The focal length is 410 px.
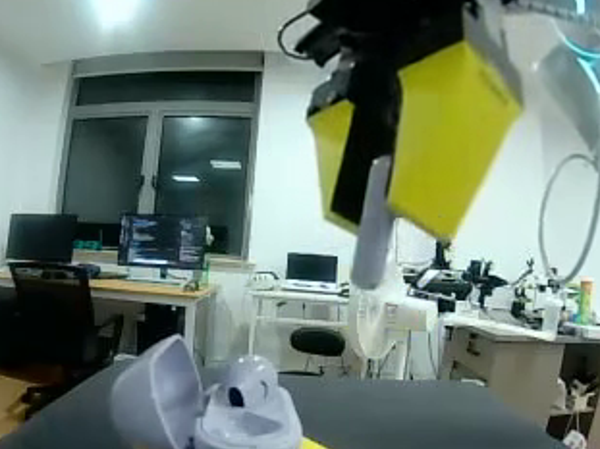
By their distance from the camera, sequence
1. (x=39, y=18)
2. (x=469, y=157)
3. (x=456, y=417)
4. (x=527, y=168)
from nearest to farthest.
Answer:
(x=469, y=157), (x=456, y=417), (x=39, y=18), (x=527, y=168)

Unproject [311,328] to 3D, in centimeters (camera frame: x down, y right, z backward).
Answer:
(54.6, 6.6, -209.7)

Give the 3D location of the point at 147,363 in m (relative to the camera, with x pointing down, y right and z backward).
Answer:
(0.034, -0.038, -0.092)

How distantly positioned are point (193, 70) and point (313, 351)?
2396 mm

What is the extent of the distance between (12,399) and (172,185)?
1.97 m

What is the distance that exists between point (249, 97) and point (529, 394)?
2.77 m

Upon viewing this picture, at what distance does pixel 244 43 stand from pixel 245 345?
221.8cm

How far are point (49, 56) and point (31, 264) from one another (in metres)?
2.09

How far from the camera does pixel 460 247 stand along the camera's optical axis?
2854 millimetres

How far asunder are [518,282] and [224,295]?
6.578 ft

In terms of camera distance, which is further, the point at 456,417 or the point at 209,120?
the point at 209,120

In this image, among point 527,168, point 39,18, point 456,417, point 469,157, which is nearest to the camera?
point 469,157

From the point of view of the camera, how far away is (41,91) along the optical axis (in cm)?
282.7

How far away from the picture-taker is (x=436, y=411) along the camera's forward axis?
53.4 centimetres

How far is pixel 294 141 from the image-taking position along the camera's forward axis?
118.13 inches

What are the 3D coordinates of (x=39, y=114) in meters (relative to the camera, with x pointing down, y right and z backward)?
(-1.020, -2.124, -2.830)

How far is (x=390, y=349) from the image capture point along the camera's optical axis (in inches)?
50.20

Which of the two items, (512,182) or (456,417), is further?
(512,182)

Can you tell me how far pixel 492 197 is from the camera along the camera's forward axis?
287.9cm

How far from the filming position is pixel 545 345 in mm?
1381

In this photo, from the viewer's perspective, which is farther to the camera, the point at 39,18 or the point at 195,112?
the point at 195,112

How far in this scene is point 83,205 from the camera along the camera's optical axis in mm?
3059

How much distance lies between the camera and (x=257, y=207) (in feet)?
9.70
